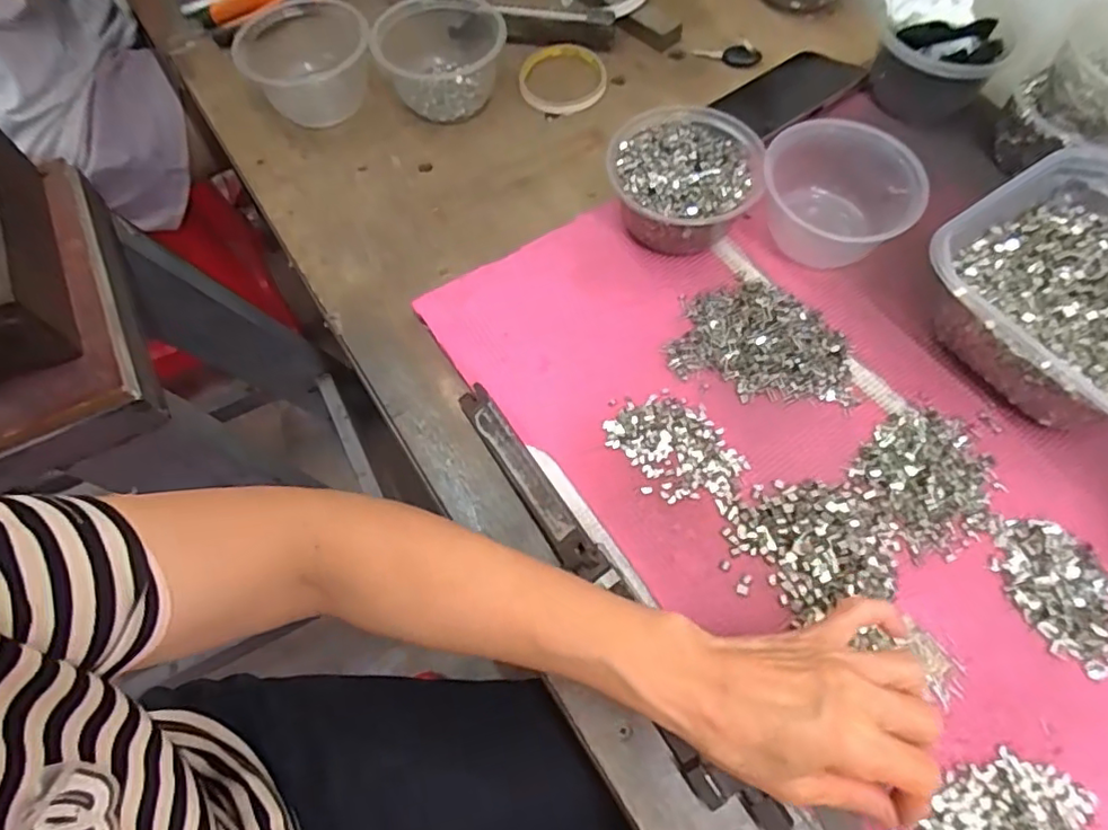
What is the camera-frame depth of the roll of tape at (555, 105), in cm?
62.4
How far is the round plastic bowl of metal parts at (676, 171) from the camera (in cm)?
51.5
